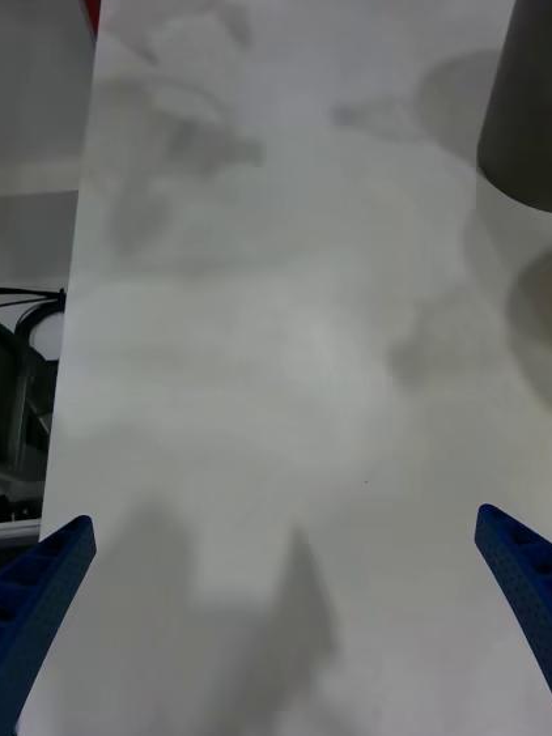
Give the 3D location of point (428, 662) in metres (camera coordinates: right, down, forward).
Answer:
(0.097, 0.187, 0.318)

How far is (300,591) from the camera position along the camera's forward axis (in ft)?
1.113

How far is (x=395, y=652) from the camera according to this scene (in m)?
0.321

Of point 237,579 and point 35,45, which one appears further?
point 35,45

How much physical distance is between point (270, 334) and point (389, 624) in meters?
0.239

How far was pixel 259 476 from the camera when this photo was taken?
378 millimetres

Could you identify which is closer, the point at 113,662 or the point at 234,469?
the point at 113,662

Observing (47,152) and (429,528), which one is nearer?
(429,528)

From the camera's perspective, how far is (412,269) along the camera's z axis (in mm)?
472

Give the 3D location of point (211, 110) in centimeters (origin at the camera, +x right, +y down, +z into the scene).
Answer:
(-7.3, -29.2, 58.6)

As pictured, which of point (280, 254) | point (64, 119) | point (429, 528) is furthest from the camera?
point (64, 119)

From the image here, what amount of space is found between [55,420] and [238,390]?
14.2cm

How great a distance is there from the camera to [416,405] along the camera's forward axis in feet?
1.330

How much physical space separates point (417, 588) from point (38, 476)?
0.486 meters

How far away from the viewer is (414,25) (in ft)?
2.187

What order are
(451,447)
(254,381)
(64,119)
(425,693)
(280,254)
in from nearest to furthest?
1. (425,693)
2. (451,447)
3. (254,381)
4. (280,254)
5. (64,119)

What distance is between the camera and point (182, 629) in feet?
1.070

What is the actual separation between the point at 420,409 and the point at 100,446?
248mm

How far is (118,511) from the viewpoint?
0.362 meters

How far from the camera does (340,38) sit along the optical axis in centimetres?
65.4

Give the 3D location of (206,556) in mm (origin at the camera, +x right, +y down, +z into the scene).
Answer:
(-48, 129, 349)

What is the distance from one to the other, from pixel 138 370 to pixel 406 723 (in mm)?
309
